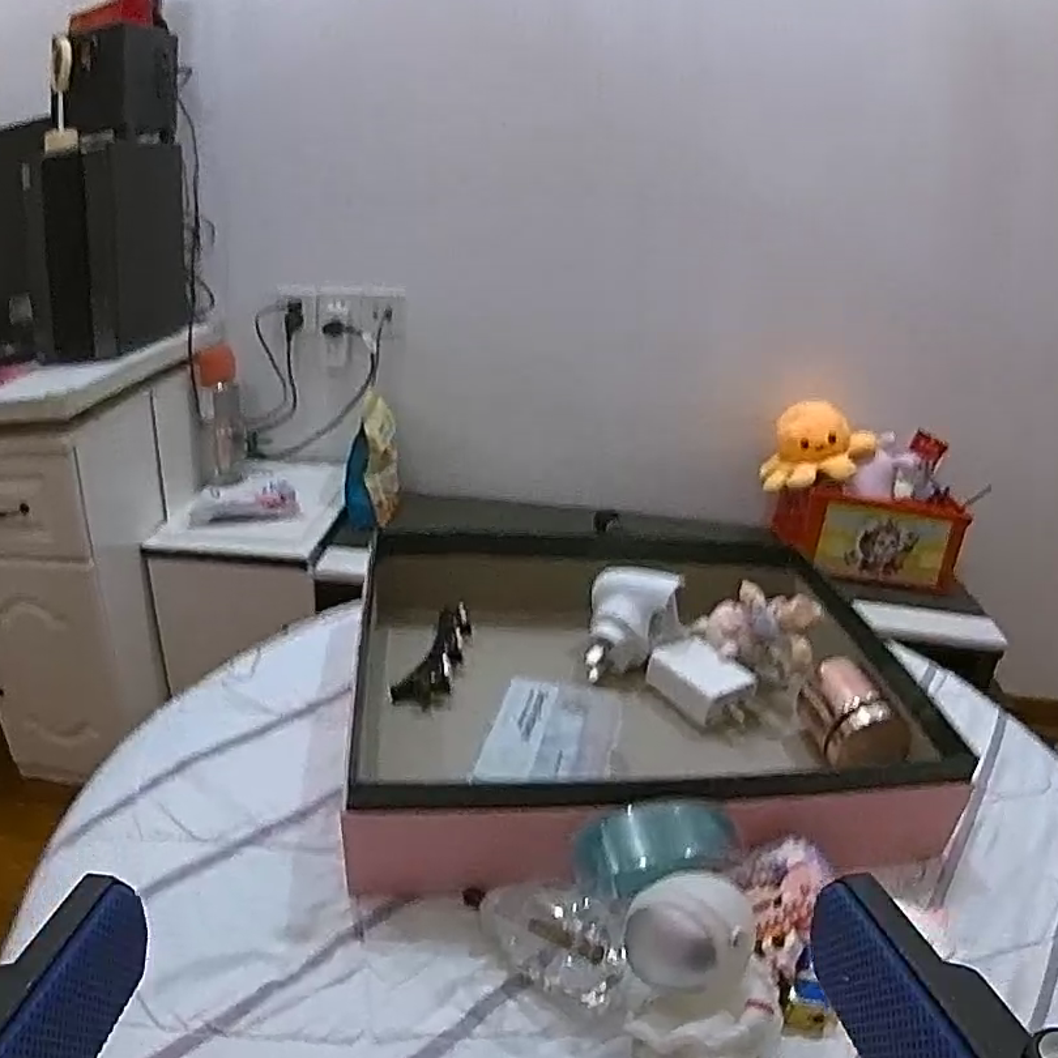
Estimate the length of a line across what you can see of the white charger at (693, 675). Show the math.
Actual size ≈ 6.1 cm
Endpoints: (657, 646), (743, 715)
Apparent size = √((743 − 657)² + (715 − 646)²) = 110 px
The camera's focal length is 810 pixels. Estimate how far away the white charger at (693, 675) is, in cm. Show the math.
Distance from the camera = focal length × actual size / apparent size = 810 × 6.1 / 110 = 44.9 cm
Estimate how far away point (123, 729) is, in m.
1.28
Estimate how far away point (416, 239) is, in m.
1.32
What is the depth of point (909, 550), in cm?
127.2
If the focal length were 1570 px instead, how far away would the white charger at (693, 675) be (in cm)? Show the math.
Distance from the camera = focal length × actual size / apparent size = 1570 × 6.1 / 110 = 87.1 cm
